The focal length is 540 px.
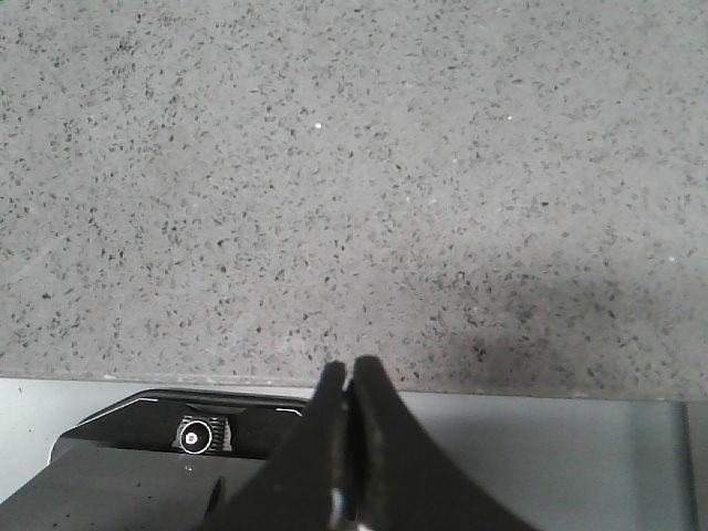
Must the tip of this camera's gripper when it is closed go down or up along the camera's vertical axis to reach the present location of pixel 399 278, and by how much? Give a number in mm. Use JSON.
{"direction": "up", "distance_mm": 22}

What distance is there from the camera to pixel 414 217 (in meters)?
0.221

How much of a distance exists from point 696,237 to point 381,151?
12.8cm

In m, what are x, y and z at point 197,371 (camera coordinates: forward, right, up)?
(0.210, -0.059, -0.045)

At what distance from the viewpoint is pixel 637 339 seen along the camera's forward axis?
206 mm

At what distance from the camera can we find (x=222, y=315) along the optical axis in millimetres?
215

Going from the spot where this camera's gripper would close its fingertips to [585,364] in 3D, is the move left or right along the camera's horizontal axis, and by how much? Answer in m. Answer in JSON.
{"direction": "right", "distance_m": 0.085}

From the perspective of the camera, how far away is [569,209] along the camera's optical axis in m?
0.219

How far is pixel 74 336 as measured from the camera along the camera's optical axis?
0.215m

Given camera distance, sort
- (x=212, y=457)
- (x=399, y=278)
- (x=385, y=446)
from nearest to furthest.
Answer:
(x=385, y=446) → (x=212, y=457) → (x=399, y=278)

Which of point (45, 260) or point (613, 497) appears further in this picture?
point (45, 260)

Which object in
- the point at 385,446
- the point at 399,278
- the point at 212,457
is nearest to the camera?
the point at 385,446

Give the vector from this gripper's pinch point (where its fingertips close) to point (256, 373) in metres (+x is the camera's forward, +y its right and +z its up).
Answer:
(0.092, -0.039, -0.014)

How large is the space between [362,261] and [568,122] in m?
0.104

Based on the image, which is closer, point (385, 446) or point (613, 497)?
point (385, 446)

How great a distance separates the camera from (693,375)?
0.663 ft

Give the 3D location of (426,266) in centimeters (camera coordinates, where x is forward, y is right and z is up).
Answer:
(21.6, 3.0, -0.5)

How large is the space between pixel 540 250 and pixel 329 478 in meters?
0.166

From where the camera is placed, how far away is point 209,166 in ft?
0.754

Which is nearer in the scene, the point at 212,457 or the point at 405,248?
the point at 212,457

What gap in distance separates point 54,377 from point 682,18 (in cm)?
29.9

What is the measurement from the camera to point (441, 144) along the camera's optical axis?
22.8cm

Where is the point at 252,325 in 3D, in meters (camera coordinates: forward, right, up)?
(0.213, -0.038, -0.029)

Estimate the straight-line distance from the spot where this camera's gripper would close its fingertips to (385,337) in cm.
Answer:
9.4

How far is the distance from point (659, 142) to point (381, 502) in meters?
0.214

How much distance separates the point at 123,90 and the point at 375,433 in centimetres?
21.2

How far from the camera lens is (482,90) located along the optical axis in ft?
0.764
